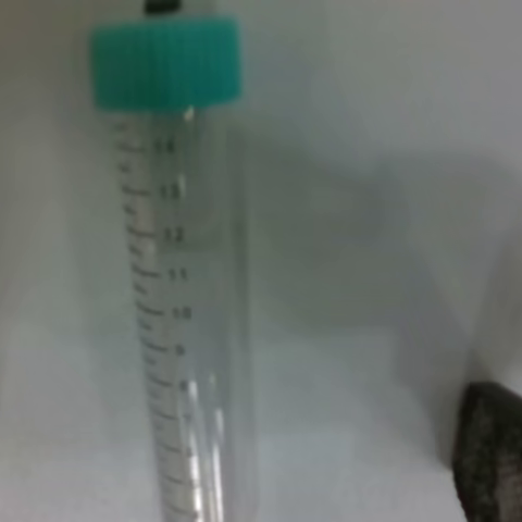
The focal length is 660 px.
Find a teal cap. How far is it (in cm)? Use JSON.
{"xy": [165, 64], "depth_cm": 9.0}
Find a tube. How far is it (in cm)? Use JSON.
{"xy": [186, 305], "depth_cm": 11.2}
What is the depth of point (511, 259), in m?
0.108
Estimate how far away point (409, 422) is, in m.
0.118
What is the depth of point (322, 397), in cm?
11.8
